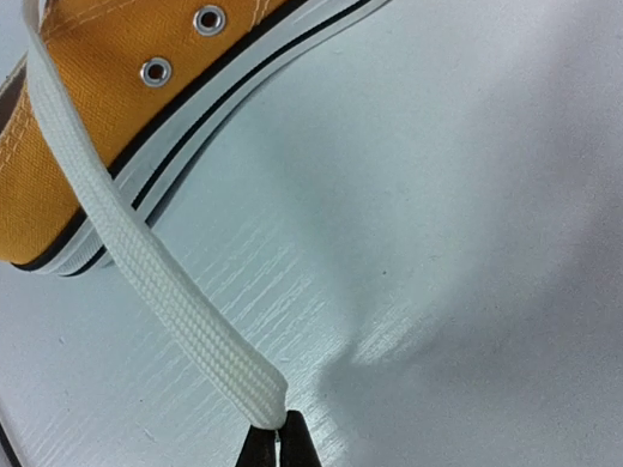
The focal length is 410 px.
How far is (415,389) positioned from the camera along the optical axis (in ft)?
0.356

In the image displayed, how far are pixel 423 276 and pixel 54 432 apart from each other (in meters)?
0.181

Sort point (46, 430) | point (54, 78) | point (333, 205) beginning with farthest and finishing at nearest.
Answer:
point (46, 430)
point (333, 205)
point (54, 78)

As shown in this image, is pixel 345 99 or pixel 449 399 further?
pixel 345 99

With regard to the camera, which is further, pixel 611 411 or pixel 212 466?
pixel 212 466

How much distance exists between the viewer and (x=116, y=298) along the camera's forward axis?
0.488 feet

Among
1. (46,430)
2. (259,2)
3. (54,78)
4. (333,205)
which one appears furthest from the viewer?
(46,430)

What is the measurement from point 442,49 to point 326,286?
0.269 ft

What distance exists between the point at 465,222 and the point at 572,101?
1.97 inches

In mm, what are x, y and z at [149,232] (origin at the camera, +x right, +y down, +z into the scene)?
(-29, 0, 70)

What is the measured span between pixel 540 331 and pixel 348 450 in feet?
0.213

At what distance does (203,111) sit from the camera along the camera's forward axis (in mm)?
125

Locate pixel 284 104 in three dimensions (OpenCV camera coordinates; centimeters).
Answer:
(-0.9, -4.3, 13.3)

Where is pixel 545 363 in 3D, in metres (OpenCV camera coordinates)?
(0.064, 0.036, 0.097)

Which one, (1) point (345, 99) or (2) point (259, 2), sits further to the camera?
(1) point (345, 99)

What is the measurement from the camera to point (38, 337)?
16.5 centimetres

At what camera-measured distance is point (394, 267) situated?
115 mm

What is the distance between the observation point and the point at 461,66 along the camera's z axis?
0.114 meters

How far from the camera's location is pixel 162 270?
0.228ft

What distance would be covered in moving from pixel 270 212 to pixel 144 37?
6.5 centimetres

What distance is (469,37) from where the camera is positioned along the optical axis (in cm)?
11.4

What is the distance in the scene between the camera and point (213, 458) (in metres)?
0.126

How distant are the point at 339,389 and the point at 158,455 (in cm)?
7.8
